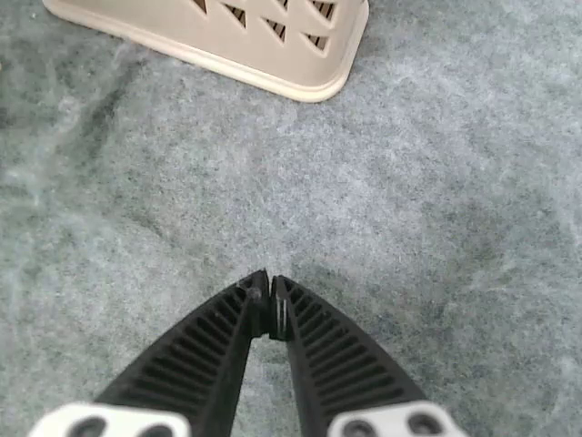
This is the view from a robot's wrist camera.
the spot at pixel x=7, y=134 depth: 0.165 m
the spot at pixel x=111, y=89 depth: 0.174 m
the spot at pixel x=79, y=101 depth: 0.171 m
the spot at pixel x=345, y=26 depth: 0.152 m
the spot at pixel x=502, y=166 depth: 0.181 m
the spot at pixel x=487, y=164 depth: 0.181 m
